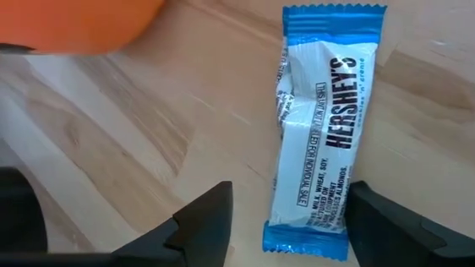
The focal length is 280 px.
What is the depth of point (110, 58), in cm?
15.1
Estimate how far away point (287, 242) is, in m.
0.10
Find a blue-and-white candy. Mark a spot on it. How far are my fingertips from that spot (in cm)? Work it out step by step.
Where the fingertips would meet: at (295, 198), depth ≈ 10.9 cm
Blue-and-white candy: at (317, 134), depth ≈ 8.6 cm
Ahead = object depth - fingertip depth = 8.6 - 10.9 = -2.3 cm
Right of the fingertips ≈ 0.5 cm
Down from the fingertips ≈ -2.4 cm
Distance = √(ahead² + right² + down²) = √((-2.3)² + 0.5² + (-2.4)²) = 3.4 cm
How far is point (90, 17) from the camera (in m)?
0.11
